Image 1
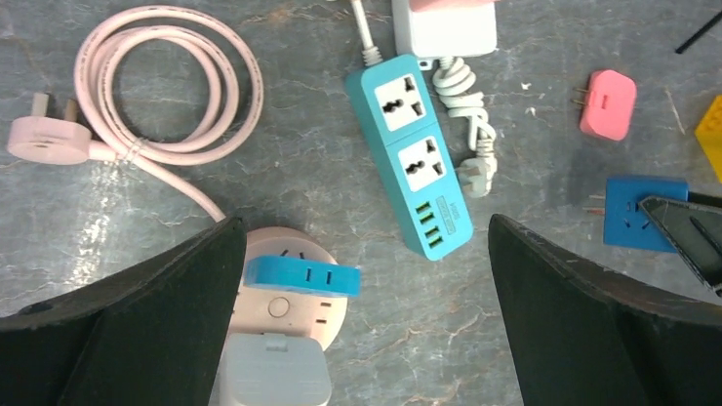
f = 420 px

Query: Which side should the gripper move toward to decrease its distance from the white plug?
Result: Left
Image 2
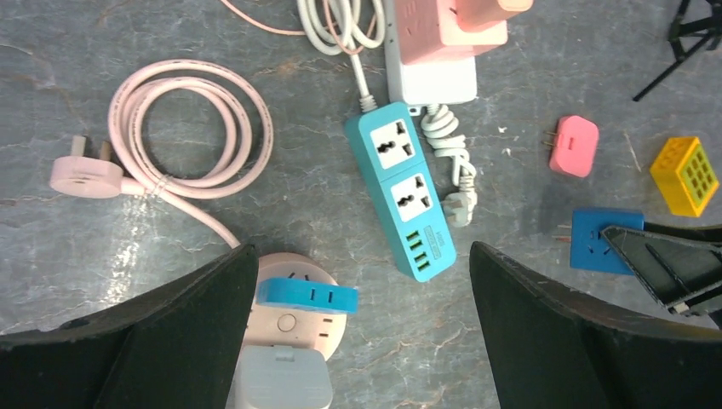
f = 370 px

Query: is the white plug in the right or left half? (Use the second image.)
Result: Left
